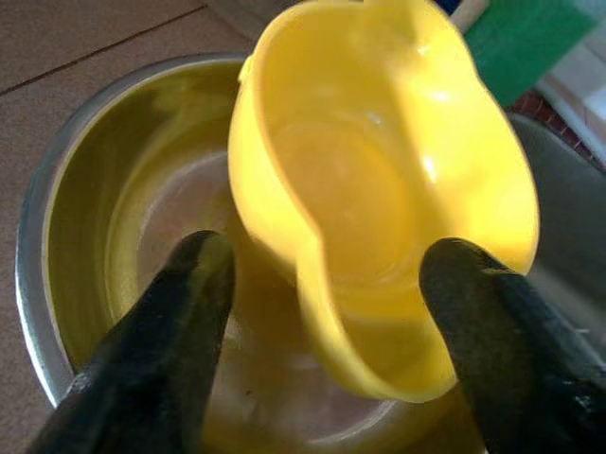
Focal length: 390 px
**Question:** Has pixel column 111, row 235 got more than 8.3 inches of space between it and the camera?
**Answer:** nope

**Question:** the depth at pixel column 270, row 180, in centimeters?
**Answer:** 8.9 centimeters.

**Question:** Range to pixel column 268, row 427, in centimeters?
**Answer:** It's about 12.0 centimeters away.

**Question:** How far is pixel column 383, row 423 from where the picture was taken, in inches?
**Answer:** Its depth is about 5.4 inches.

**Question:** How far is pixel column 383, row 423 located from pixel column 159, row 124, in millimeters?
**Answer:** Estimated: 139 millimeters.

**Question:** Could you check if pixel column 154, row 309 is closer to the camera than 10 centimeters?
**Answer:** yep

